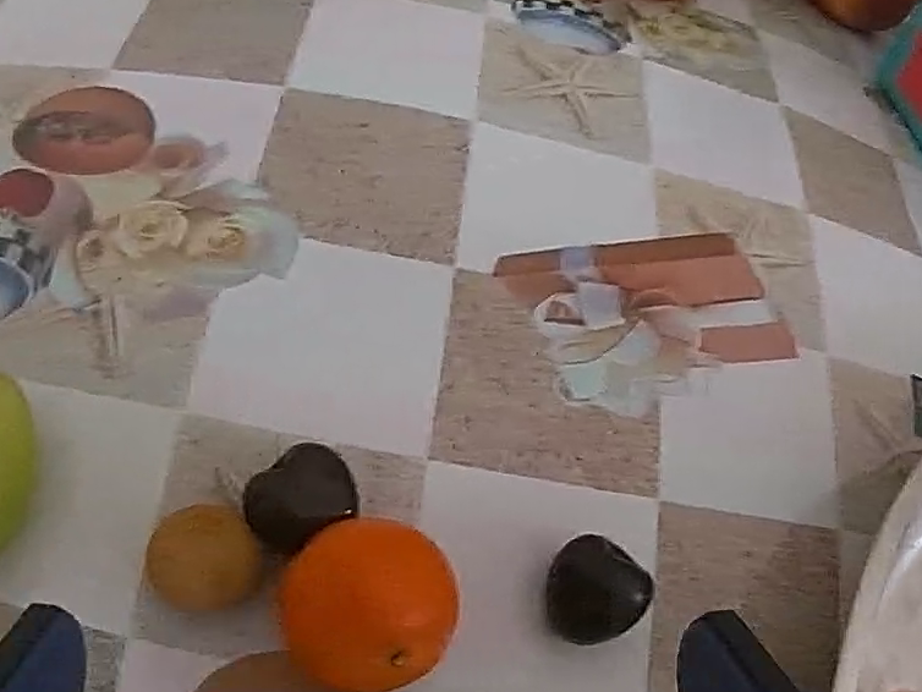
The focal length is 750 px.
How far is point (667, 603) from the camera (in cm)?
18.7
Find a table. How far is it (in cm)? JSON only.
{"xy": [362, 317], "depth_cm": 21.3}
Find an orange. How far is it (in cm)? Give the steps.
Pixel: (368, 605)
Opposite edges: (276, 606), (457, 606)
Apparent size = 457 - 276 = 181 px
Actual size ~ 3.8 cm
Distance from the camera = focal length * actual size / apparent size = 750 * 3.8 / 181 = 15.7 cm
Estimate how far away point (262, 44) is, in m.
0.253
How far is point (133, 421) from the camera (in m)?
0.195
